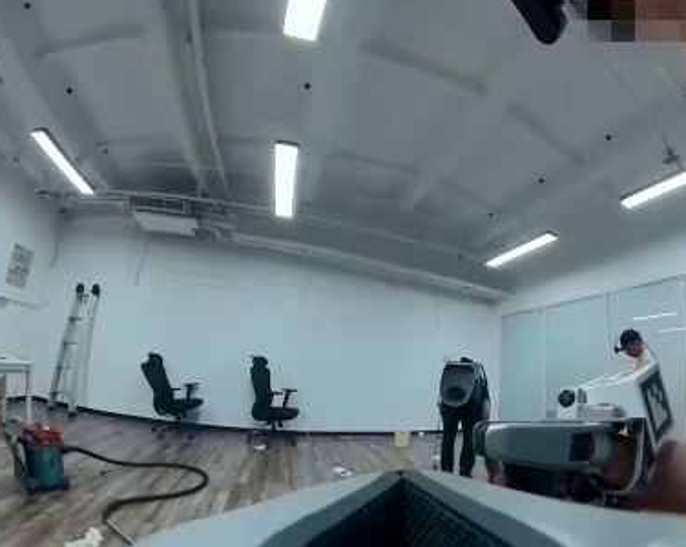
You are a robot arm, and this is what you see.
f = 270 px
need distance point (551, 126) to point (190, 130)
(in metres) Return JSON.
=> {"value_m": 3.82}
Quick check: how far is point (400, 440) from point (484, 203), in metres? Return JSON.
=> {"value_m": 3.81}
How far is point (250, 254) from me, looking through this camera, in metres? Return JSON.
=> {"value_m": 4.40}
